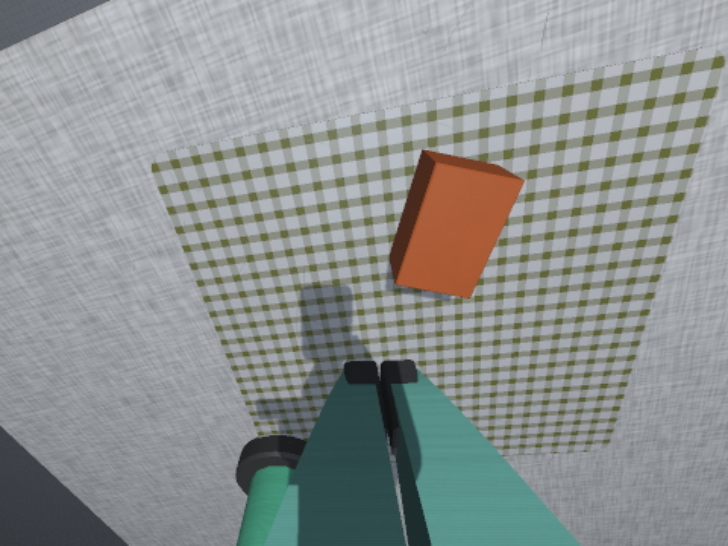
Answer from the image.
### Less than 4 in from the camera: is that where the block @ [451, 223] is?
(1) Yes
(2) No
2

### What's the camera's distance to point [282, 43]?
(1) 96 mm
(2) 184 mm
2

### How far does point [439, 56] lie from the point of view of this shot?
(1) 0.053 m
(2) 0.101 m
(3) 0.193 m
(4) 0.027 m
3

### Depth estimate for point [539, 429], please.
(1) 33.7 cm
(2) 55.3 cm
1

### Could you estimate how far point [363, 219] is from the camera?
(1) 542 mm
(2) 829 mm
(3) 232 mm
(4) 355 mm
3

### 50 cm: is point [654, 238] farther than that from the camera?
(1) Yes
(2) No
2

